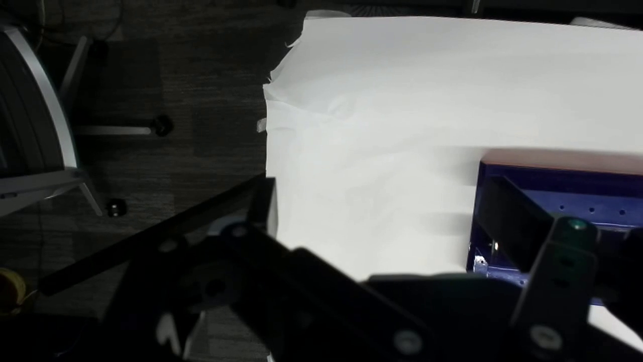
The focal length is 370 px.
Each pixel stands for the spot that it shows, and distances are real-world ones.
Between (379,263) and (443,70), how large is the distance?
8.46 inches

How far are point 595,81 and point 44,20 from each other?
187.1cm

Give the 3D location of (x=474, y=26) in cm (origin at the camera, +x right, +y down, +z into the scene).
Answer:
(14.2, -14.7, 34.6)

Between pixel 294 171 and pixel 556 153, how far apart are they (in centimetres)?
26.2

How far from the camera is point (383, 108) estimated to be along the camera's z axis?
382 millimetres

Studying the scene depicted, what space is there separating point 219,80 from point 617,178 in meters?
1.25

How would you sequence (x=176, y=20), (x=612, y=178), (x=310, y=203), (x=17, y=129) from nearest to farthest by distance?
(x=612, y=178) → (x=310, y=203) → (x=17, y=129) → (x=176, y=20)

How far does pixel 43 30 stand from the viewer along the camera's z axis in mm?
1476

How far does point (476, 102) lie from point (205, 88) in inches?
46.46

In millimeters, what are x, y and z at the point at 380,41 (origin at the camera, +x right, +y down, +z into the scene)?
(54, -135, 355)

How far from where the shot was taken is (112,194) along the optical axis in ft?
5.03

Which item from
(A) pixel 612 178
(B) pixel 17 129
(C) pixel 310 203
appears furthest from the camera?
(B) pixel 17 129

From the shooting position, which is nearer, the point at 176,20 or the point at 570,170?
the point at 570,170

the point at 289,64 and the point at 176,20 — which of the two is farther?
the point at 176,20

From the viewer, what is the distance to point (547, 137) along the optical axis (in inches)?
14.05

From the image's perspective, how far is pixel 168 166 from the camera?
1.44m

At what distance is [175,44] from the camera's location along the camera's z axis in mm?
1360

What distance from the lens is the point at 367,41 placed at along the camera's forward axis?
354mm

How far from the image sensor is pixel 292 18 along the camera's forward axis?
4.059ft

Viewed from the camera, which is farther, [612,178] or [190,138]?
[190,138]

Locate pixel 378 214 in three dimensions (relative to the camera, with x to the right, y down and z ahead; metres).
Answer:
(0.059, 0.036, 0.406)

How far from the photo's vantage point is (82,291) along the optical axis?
170.5 centimetres

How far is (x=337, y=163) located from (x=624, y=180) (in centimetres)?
26.1
